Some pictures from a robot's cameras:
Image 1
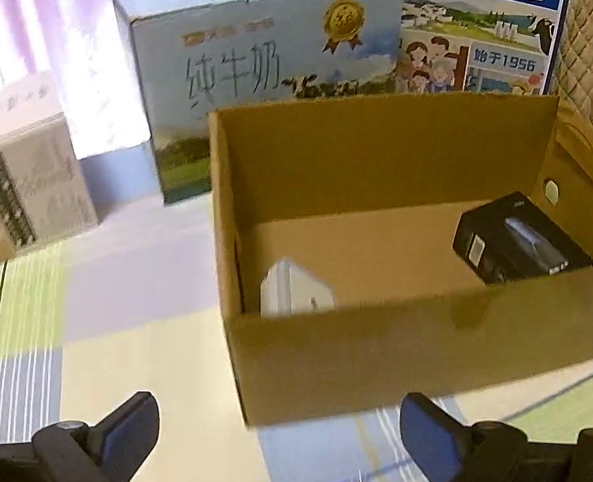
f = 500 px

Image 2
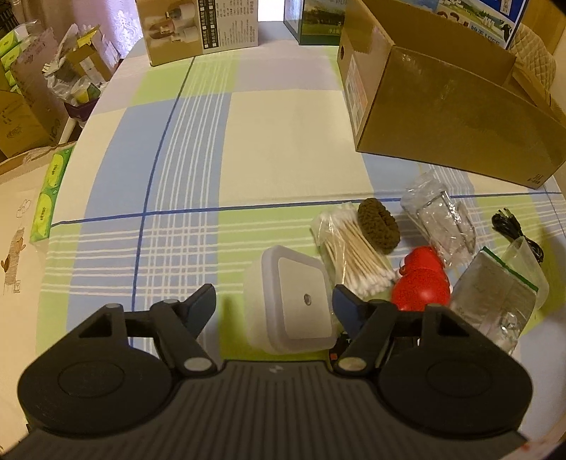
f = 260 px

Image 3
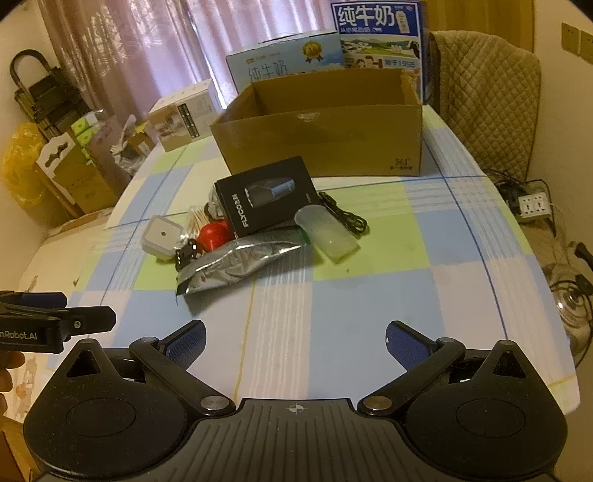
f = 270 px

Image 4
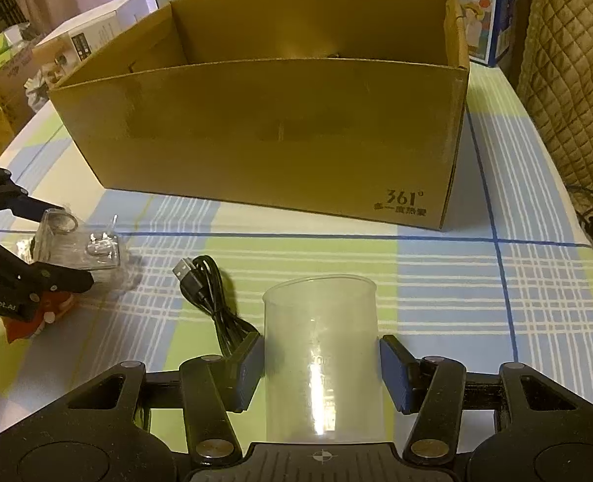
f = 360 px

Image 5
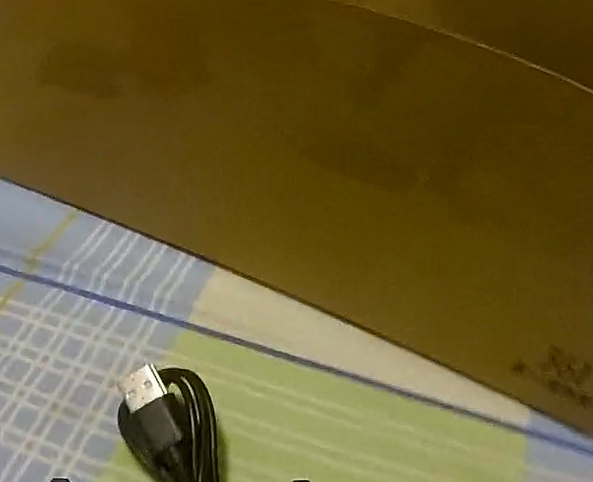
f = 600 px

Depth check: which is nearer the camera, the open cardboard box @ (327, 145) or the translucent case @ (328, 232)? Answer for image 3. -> translucent case
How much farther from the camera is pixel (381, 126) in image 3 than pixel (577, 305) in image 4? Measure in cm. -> 15.9
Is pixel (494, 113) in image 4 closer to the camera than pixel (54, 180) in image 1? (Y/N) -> Y
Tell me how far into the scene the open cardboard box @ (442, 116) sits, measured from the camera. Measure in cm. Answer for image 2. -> 19.6
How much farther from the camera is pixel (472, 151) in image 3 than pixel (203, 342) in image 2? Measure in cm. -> 54.4
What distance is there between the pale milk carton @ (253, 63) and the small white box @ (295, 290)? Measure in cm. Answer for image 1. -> 21.9
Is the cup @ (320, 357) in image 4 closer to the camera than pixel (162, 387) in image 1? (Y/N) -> Y
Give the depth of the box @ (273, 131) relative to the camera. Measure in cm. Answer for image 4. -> 22.6
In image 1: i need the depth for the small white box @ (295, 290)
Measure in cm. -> 35.1
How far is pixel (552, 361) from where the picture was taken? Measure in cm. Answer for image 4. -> 17.7
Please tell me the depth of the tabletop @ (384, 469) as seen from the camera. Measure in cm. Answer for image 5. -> 20.1
